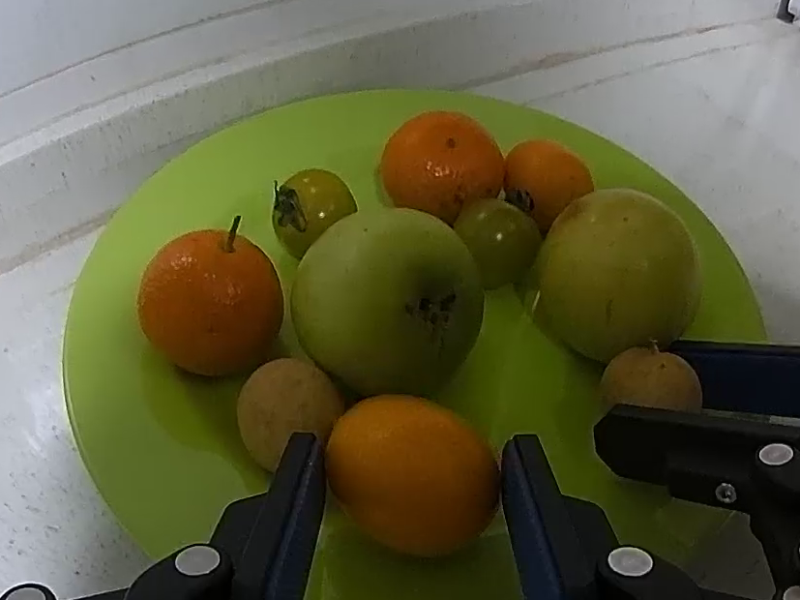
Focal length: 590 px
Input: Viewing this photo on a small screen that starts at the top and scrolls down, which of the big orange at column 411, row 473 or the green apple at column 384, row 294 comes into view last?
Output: the big orange
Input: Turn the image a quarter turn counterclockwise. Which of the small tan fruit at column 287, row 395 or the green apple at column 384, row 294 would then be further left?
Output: the green apple
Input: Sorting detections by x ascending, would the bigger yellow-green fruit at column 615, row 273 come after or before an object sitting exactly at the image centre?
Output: after
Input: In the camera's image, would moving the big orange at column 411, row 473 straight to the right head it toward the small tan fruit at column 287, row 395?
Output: no
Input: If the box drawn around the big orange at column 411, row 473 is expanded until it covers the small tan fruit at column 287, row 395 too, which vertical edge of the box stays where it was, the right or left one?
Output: right
